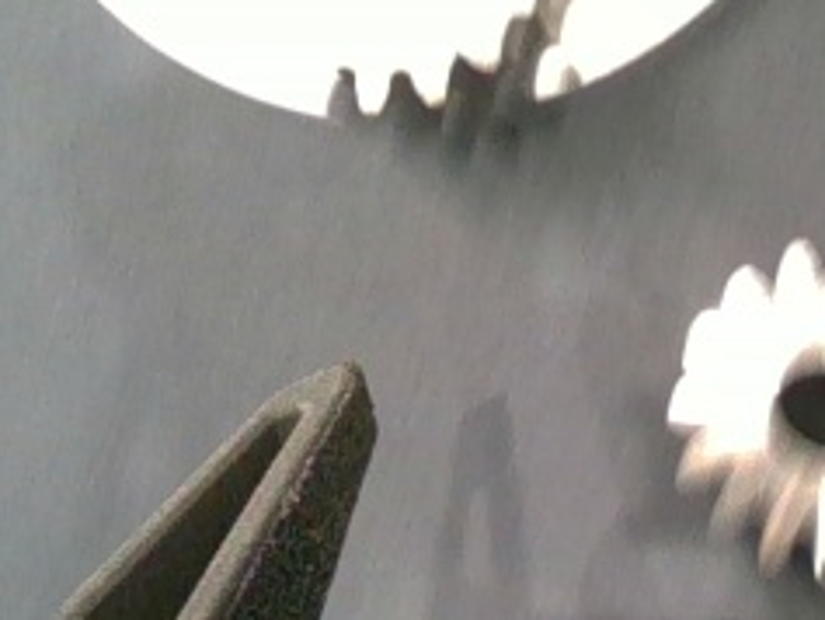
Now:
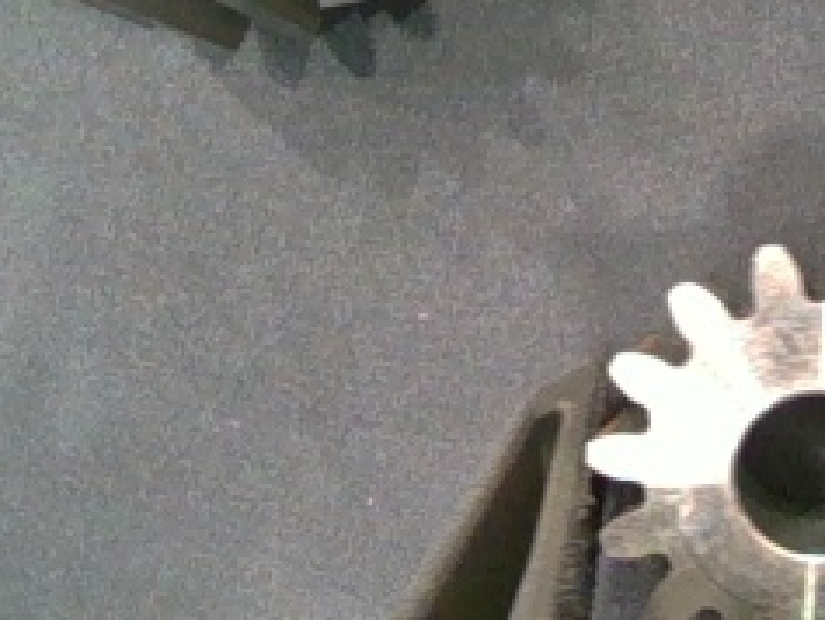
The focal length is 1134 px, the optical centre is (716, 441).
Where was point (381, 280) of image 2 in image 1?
[527, 310]
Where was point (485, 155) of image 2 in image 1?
[602, 221]
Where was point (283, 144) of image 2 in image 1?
[460, 217]
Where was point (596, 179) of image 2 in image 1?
[681, 236]
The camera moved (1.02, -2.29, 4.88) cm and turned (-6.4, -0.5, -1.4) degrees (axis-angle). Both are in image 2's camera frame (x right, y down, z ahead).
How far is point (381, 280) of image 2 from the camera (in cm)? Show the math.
In image 1: (527, 310)
Lens distortion: small
With the camera's turn undone = (527, 310) rotated by (6.4, 0.5, 1.4) degrees = (538, 175)
Parallax in x = 538 - 381 = 157 px
Pixels from centre = 538 - 716 = -178 px
Depth = (focal length * move right - pixels from centre * move ahead) / parallax = (1134 * 1.02 - (-178) * 4.88) / 157 = (1156.68 - (-868.64)) / 157 = 2025.32 / 157 = 12.9 cm
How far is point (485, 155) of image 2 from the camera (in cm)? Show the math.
In image 1: (602, 221)
Lens distortion: small
With the camera's turn undone = (602, 221) rotated by (6.4, 0.5, 1.4) degrees = (616, 84)
Parallax in x = 616 - 485 = 131 px
Pixels from centre = 616 - 716 = -100 px
Depth = (focal length * move right - pixels from centre * move ahead) / parallax = (1134 * 1.02 - (-100) * 4.88) / 131 = (1156.68 - (-488)) / 131 = 1644.68 / 131 = 12.6 cm
